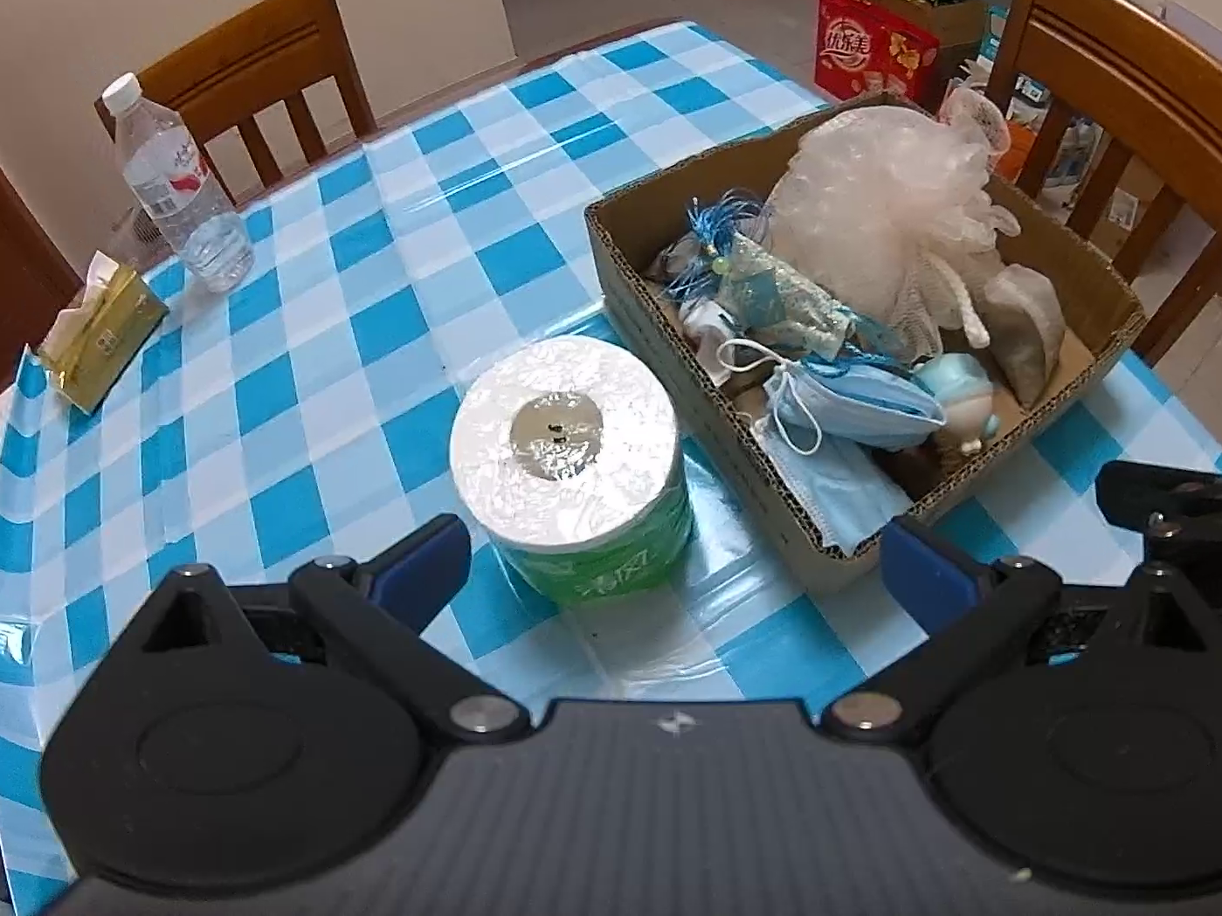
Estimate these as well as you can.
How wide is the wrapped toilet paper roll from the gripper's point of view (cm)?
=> 9.4 cm
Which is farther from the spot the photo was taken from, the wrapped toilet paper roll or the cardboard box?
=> the cardboard box
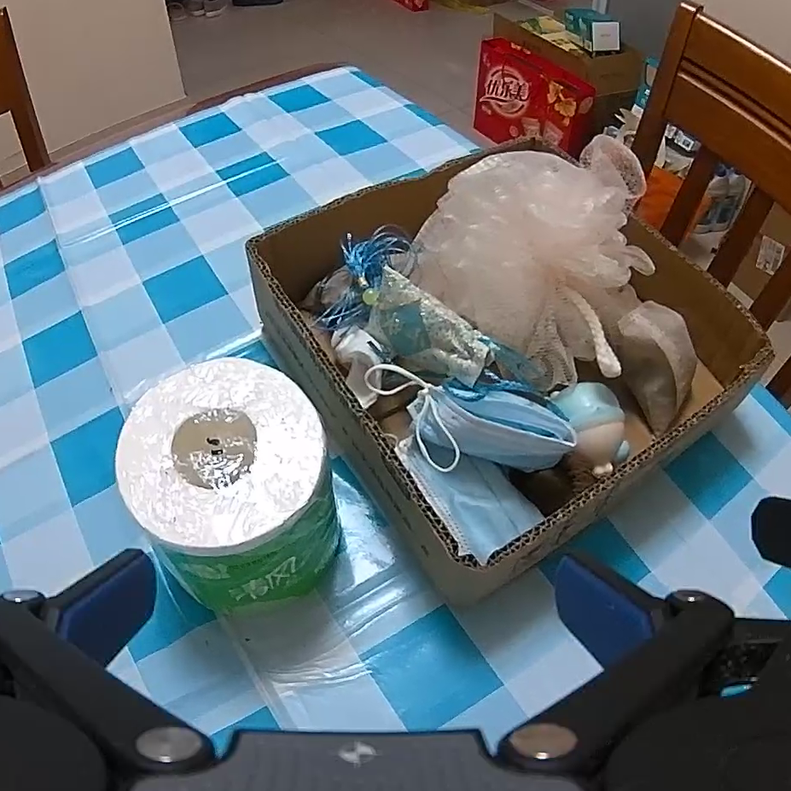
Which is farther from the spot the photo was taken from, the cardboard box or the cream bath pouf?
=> the cream bath pouf
